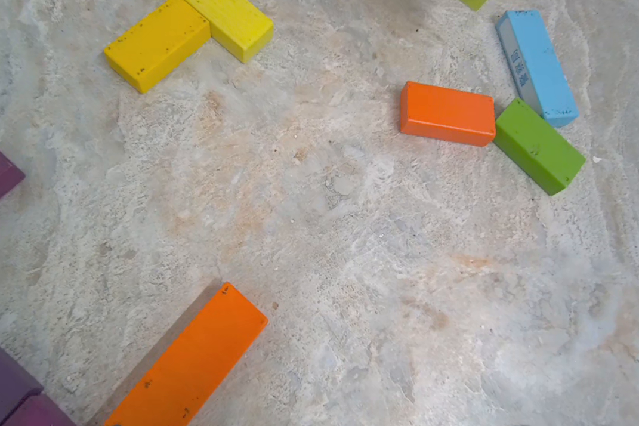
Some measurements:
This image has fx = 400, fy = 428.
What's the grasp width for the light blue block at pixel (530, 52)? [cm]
Maybe 3.3 cm.

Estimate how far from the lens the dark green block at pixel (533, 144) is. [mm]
257 mm, roughly.

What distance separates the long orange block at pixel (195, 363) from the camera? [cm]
The depth is 18.3 cm.

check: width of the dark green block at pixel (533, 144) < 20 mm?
No

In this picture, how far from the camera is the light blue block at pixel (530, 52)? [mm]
It's about 281 mm away.

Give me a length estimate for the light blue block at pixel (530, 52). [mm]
Around 87 mm, longest side.

